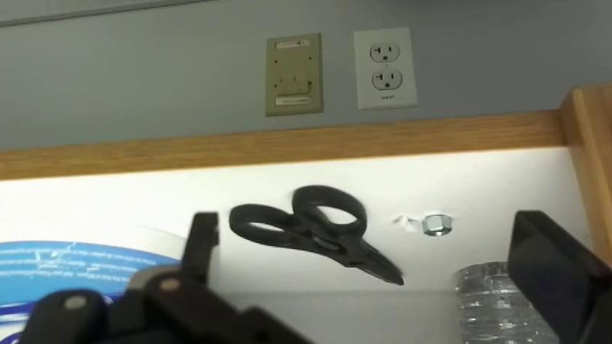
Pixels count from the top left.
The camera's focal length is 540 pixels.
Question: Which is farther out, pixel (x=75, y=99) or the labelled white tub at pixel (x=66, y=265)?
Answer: pixel (x=75, y=99)

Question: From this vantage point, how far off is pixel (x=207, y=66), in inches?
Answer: 26.7

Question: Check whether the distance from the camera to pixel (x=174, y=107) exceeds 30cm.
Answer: Yes.

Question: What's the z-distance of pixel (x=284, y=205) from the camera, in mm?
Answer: 290

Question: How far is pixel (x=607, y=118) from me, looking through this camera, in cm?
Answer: 21.5

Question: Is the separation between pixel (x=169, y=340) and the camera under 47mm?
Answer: No.

